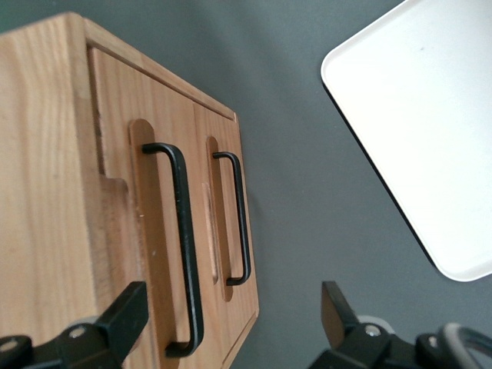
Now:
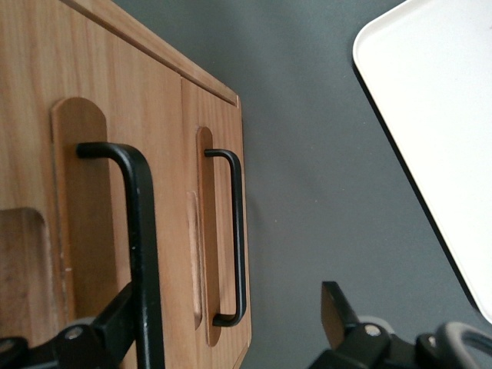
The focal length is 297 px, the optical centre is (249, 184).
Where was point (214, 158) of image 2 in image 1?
[220, 160]
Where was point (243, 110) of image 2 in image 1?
[239, 123]
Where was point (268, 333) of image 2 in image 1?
[272, 305]
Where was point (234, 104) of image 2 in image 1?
[232, 119]
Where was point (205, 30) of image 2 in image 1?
[206, 63]
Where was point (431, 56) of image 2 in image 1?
[381, 72]
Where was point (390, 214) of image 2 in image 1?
[362, 197]
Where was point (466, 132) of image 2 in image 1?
[413, 128]
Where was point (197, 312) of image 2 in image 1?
[214, 274]
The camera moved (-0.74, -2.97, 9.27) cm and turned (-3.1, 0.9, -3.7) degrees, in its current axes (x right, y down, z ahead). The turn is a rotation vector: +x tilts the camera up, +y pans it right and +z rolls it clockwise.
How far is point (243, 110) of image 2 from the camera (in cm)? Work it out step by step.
Match in image 1: (239, 123)
Lens distortion: small
Corrected for the turn = (239, 123) rotated by (3.1, -0.9, 3.7) degrees = (239, 105)
Shift in y = 105 - 110 = -5 px, too small to triangulate
Depth ≈ 39.0 cm
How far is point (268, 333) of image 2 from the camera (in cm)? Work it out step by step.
Match in image 1: (272, 305)
Lens distortion: small
Corrected for the turn = (272, 305) rotated by (3.1, -0.9, 3.7) degrees = (260, 288)
Shift in y = 288 - 333 = -45 px
Pixels from centre = 288 - 184 = 104 px
Depth = (focal length × move down - pixels from centre × move ahead) / shift = (297 × (-2.97) - 104 × 9.27) / (-45) = (-882.09 - 964.08) / (-45) = -1846.17 / (-45) = 41.0 cm
